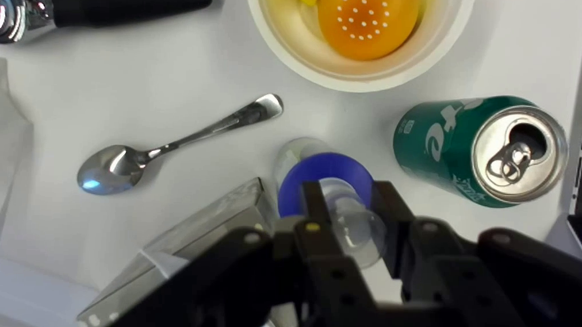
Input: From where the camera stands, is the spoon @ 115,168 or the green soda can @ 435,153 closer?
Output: The green soda can is nearer the lens.
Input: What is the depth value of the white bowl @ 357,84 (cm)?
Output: Roughly 29 cm.
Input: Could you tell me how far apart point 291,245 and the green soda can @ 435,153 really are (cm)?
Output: Somewhere around 17 cm.
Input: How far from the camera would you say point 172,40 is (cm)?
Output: Approximately 33 cm.
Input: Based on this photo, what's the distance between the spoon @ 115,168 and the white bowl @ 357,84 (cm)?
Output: 20 cm
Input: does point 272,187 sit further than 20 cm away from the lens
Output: Yes
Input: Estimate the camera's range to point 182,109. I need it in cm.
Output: Around 34 cm.
